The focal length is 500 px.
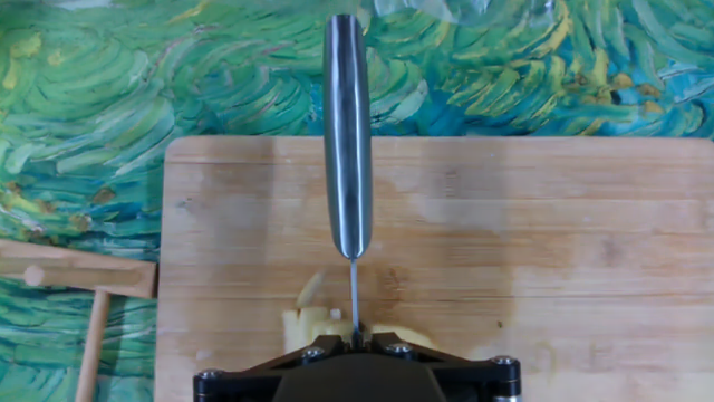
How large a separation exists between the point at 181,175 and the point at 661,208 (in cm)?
23.8

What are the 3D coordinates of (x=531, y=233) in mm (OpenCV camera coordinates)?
(97, 36, 299)

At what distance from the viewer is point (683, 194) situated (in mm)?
300

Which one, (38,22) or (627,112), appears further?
(38,22)

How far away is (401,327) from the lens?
294 millimetres

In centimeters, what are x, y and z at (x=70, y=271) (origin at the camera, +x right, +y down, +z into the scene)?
(-13.1, 5.7, 31.9)

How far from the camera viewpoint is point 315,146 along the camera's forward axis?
31.6 centimetres

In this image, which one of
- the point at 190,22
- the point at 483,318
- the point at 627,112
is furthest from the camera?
the point at 190,22

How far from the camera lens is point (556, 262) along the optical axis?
0.296 m

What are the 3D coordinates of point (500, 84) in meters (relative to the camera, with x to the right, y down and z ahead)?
(0.088, -0.040, 0.329)

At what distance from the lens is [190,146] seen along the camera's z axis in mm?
321

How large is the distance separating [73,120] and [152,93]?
4.4cm

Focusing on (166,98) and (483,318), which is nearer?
(483,318)

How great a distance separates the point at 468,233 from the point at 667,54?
147 mm

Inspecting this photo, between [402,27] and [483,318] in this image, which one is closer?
[483,318]

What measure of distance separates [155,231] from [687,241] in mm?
266

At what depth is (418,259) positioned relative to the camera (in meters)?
0.300

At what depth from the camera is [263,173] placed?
1.032 feet

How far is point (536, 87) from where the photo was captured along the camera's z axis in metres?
0.328

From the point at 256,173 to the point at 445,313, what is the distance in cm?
11.7

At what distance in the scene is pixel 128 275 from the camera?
31.5 cm

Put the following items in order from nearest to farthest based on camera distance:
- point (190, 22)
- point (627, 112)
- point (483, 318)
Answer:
point (483, 318) < point (627, 112) < point (190, 22)

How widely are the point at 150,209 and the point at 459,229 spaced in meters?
0.161
